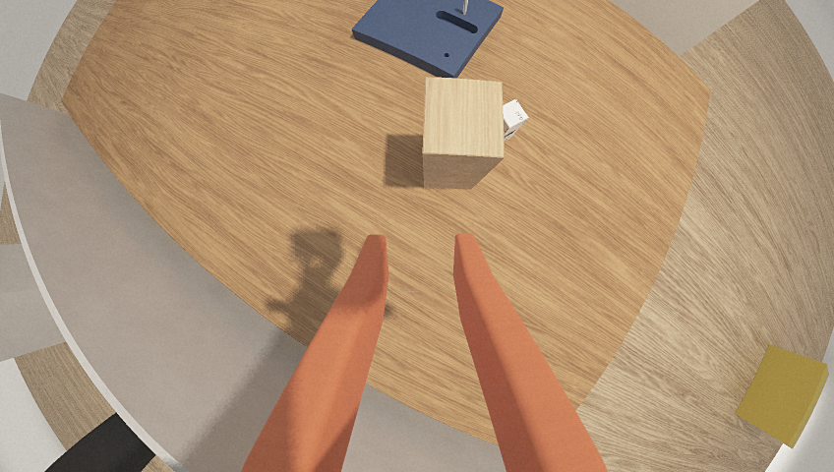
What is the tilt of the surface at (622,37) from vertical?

90°

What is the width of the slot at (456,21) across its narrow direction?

1.7 cm

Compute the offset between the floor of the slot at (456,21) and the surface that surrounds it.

2.0 cm

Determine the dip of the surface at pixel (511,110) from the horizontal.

0°

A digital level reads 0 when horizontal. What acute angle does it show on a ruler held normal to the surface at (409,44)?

90°

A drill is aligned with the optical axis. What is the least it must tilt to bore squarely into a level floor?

2°

